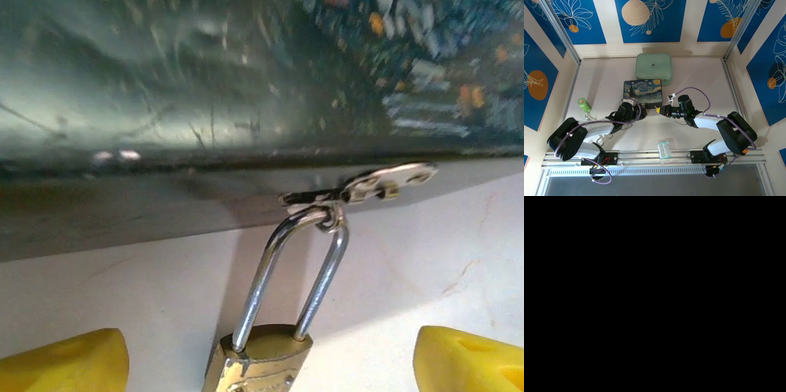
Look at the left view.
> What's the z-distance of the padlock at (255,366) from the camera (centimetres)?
10.8
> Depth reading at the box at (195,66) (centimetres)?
5.0
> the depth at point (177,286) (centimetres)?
12.7
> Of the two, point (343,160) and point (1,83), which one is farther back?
point (343,160)
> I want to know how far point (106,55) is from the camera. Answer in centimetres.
4.4
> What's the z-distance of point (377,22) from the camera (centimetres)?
7.4
